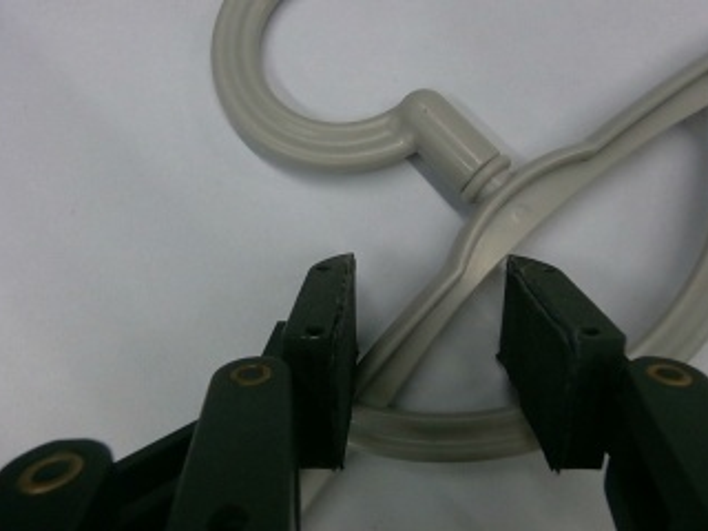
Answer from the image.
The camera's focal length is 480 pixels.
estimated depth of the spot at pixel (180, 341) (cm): 11
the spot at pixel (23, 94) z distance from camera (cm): 13
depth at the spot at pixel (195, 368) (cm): 11
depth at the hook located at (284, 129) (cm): 11
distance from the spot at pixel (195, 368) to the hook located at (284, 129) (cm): 6
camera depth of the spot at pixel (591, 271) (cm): 11
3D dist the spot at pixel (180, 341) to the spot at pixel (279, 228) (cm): 3
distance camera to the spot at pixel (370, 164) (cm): 11
